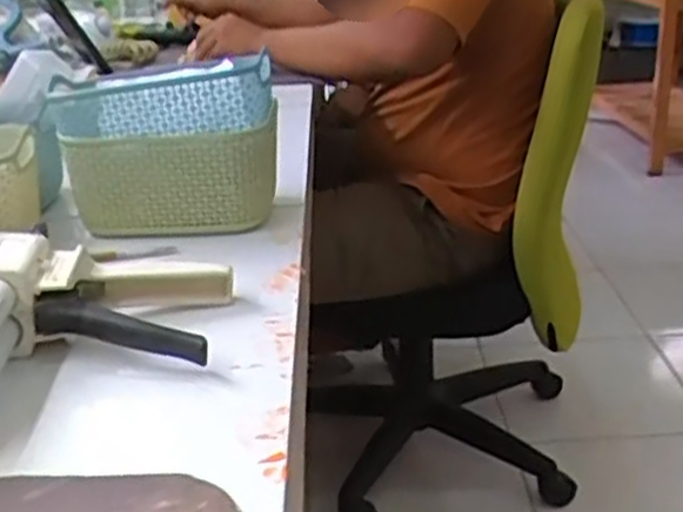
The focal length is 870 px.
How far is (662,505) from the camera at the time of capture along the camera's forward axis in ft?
4.57

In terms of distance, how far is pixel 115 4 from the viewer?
187.0 centimetres

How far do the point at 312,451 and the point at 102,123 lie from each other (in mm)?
1211

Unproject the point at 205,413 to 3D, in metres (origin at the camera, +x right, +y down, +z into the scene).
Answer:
(-0.070, 0.081, 0.443)

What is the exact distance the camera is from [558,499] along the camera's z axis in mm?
1501

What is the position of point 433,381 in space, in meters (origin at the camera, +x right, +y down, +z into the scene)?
(0.182, 0.248, 1.733)

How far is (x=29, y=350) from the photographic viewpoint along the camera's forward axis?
49.8 centimetres

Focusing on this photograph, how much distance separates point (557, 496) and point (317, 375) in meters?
0.62

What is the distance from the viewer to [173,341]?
1.569 ft

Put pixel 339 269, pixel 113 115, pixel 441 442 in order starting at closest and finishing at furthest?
pixel 113 115, pixel 339 269, pixel 441 442

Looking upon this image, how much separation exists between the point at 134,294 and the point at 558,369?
147.3 centimetres

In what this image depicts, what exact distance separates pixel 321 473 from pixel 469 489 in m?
0.35

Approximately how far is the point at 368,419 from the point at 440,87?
2.372 ft

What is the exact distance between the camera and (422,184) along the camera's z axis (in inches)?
52.95

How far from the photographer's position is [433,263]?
1.36 m

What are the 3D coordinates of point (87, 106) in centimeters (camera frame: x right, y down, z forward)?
(-18.4, -10.8, 62.6)

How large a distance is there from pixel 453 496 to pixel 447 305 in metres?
0.39

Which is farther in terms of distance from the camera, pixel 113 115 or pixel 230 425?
pixel 113 115

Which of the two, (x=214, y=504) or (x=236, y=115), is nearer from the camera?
(x=214, y=504)

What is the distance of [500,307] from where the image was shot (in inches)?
52.15

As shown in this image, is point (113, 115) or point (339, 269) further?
point (339, 269)

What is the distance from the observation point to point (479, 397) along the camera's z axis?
174.5cm

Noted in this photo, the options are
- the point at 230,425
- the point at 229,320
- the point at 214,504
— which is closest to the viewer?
the point at 214,504
